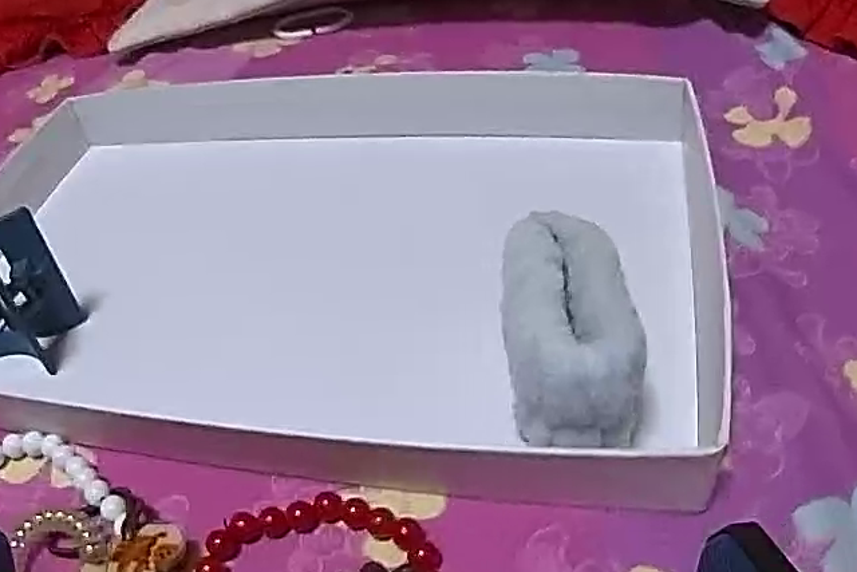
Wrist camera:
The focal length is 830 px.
Input: A hand reaching in from which edge of the photo is more likely to knock the grey fuzzy scrunchie, right or left?
Output: Right
Input: Between the grey fuzzy scrunchie and the image centre, which has the larger pixel x-coordinate, the object or the centre?
Output: The object
